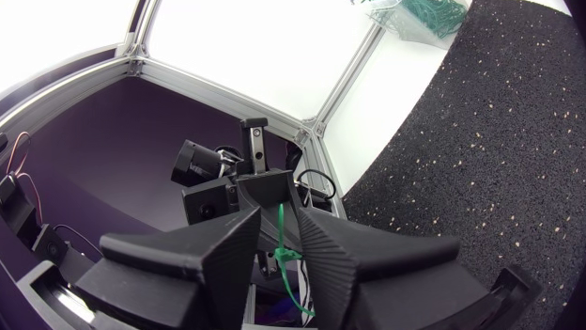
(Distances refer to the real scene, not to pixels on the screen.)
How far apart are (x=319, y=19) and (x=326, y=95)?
0.275 meters

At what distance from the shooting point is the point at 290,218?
0.161m

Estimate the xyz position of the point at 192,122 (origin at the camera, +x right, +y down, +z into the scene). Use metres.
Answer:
(-0.809, -0.339, 1.575)

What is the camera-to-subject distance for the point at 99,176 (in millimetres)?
983

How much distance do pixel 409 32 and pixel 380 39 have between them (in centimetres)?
23.8

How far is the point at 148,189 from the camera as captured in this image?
1.192m

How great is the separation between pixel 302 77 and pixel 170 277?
2.409 ft

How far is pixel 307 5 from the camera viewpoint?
548 millimetres

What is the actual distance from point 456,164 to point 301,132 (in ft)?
1.859

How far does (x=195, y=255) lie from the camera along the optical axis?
0.041 m

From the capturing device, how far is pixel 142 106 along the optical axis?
1354 millimetres

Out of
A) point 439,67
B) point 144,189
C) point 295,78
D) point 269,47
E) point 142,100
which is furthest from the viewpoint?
point 142,100

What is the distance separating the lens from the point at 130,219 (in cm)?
103.8

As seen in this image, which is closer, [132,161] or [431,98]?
[431,98]

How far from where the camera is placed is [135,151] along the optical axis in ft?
3.984

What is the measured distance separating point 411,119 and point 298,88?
1.480ft

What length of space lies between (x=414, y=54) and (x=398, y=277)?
54.4 centimetres

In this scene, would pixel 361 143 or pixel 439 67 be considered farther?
pixel 361 143

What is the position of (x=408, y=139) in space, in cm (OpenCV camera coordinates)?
(21.6, -4.5, 35.7)

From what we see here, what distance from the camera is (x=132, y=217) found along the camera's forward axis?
105.1cm

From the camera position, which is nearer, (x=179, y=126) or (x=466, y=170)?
(x=466, y=170)

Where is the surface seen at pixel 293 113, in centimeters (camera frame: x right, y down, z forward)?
(0.2, -18.9, 76.7)

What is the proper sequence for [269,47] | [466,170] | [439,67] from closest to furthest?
[466,170], [439,67], [269,47]
